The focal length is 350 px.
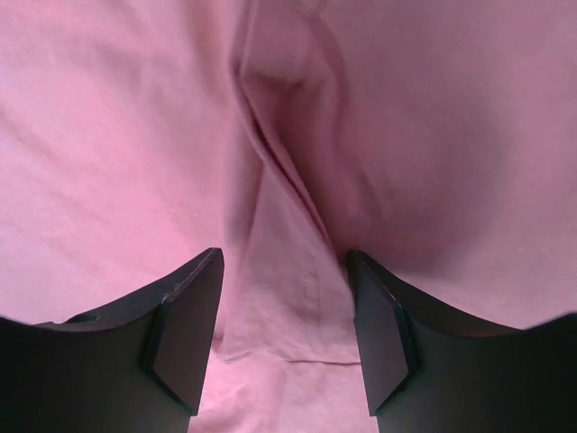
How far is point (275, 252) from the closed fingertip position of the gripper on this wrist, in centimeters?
1.2

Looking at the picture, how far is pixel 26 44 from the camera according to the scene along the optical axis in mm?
167

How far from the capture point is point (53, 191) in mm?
215

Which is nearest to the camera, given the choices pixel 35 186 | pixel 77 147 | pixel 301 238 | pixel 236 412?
pixel 301 238

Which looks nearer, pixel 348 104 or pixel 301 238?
pixel 348 104

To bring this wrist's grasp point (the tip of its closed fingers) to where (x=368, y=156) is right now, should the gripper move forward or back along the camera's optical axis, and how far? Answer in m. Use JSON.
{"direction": "back", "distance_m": 0.023}

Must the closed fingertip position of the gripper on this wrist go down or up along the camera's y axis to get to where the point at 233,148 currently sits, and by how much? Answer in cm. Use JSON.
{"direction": "up", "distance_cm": 4.6}

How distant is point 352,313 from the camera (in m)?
0.16

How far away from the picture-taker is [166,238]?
0.636 feet

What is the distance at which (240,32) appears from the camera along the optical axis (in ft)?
0.39

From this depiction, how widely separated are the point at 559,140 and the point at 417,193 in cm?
4.3

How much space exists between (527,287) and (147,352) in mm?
129

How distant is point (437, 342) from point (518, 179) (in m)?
0.08

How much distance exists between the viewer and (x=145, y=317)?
7.6 centimetres

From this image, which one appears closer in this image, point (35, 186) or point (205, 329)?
point (205, 329)

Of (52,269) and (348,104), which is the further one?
(52,269)

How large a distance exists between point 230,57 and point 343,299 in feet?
0.35

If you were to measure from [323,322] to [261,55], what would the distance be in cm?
11.7

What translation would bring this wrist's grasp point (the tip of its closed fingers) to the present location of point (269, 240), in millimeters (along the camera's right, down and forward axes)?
(-7, -7, 10)

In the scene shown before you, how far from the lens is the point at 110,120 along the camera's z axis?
0.17 m

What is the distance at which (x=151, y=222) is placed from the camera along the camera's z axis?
19.2 cm

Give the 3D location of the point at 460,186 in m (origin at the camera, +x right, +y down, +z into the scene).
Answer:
(0.058, -0.010, 0.120)

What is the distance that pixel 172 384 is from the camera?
0.09m

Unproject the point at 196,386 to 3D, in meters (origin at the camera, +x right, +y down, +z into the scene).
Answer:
(-0.030, 0.055, 0.112)

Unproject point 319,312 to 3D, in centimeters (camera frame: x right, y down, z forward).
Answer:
(1.4, 4.5, 16.4)

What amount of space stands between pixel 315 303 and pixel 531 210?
0.09 m

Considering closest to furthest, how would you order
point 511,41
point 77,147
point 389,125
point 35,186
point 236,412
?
1. point 511,41
2. point 389,125
3. point 77,147
4. point 35,186
5. point 236,412
